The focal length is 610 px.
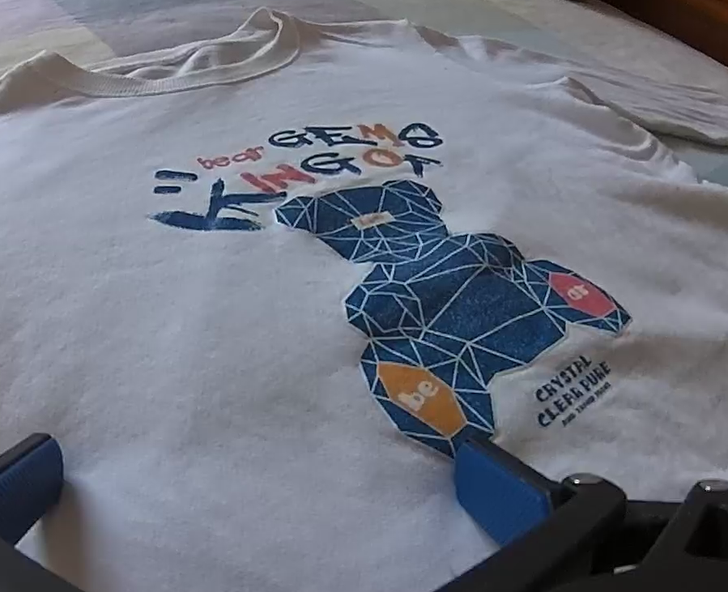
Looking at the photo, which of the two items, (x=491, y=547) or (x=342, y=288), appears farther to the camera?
(x=342, y=288)

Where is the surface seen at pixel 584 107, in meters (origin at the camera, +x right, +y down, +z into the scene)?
(0.142, -0.116, 0.351)

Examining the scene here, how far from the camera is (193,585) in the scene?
0.120m

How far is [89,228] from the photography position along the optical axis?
0.689ft

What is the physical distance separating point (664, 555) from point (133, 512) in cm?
11.5

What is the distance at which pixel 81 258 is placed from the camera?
19.6 centimetres

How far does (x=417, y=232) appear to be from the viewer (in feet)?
0.776

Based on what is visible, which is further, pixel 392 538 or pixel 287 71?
pixel 287 71

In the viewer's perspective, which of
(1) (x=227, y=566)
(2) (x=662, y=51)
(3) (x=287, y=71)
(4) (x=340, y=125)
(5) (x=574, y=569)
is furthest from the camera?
(2) (x=662, y=51)

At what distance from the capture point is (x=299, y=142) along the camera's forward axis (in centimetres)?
27.9

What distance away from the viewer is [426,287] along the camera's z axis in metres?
0.209

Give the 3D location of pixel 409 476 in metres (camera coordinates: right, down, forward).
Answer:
(0.013, 0.047, 0.153)

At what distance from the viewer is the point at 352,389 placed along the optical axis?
0.565 feet

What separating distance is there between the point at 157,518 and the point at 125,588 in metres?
0.020

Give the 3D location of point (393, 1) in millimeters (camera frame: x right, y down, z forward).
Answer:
(38, -285, 540)

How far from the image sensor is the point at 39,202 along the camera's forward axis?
0.720ft

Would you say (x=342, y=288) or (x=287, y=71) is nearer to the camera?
(x=342, y=288)

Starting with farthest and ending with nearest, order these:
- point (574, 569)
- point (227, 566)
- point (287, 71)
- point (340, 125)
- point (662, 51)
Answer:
point (662, 51), point (287, 71), point (340, 125), point (227, 566), point (574, 569)

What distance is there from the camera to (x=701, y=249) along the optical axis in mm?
269

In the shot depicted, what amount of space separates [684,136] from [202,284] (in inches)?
14.44

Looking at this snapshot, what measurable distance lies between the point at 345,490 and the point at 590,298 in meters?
0.125

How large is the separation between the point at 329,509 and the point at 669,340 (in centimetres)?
14.6

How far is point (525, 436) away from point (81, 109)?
26.8cm
